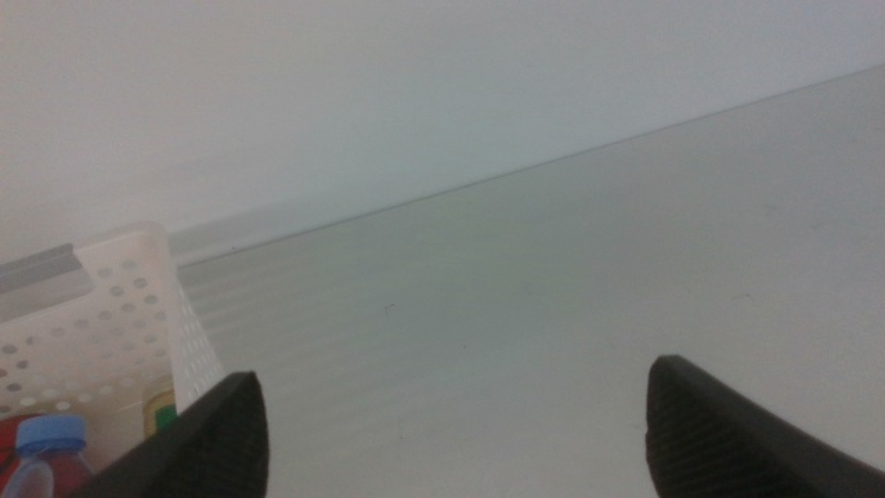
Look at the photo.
[INFO] fingertip-to-bottle at column 53, row 471 distance: 29 cm.
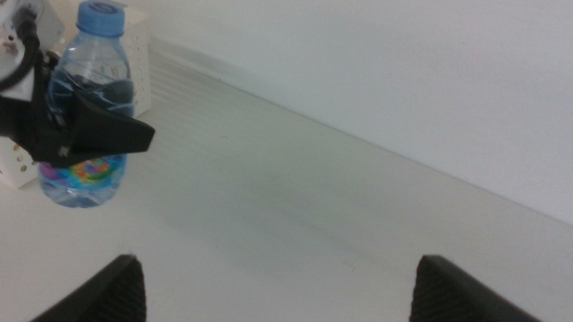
[INFO] fingertip-to-blue cap at column 100, row 14 distance: 27 cm.
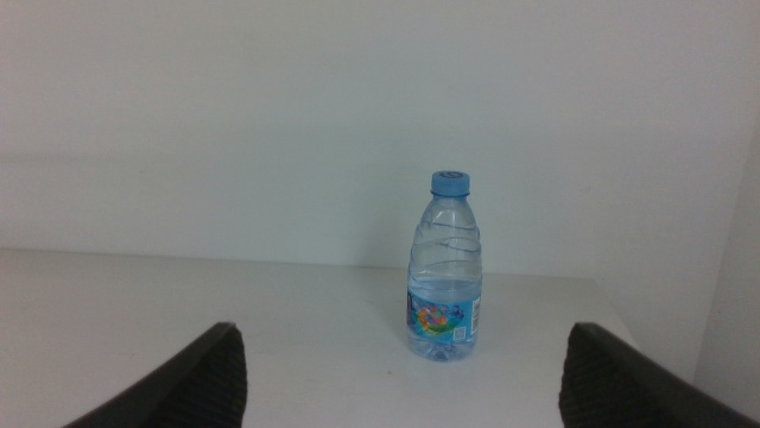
[INFO] fingertip-to-bottle at column 444, row 275 distance: 34 cm.
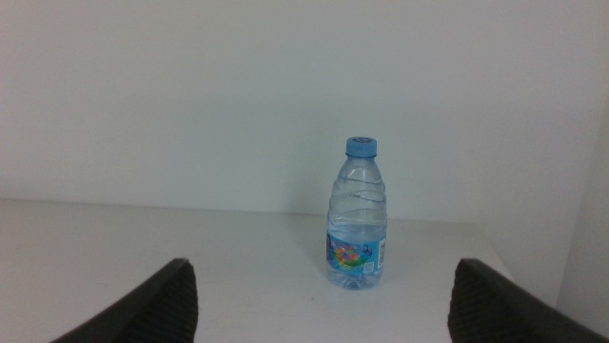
[INFO] fingertip-to-bottle at column 356, row 236 distance: 35 cm.
